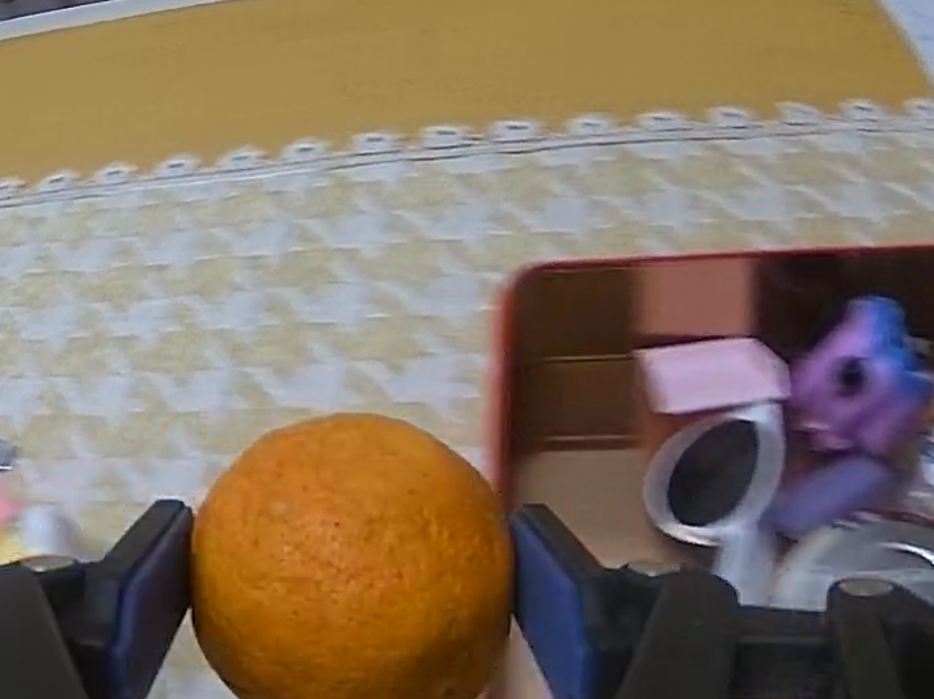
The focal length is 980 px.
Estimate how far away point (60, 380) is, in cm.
41.5
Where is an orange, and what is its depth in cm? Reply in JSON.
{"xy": [350, 550], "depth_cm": 11.9}
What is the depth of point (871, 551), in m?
0.25
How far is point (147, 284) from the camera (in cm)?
44.7
